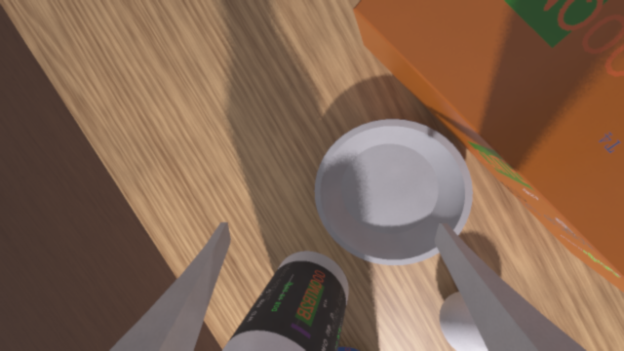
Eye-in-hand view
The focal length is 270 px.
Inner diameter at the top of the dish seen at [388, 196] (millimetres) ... 89 millimeters
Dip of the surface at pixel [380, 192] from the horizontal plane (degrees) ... 0 deg
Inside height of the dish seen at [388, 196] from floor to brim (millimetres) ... 15 millimeters
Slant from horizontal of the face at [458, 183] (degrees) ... 57 deg
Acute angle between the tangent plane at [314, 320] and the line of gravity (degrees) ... 0 deg
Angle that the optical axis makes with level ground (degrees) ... 71 deg
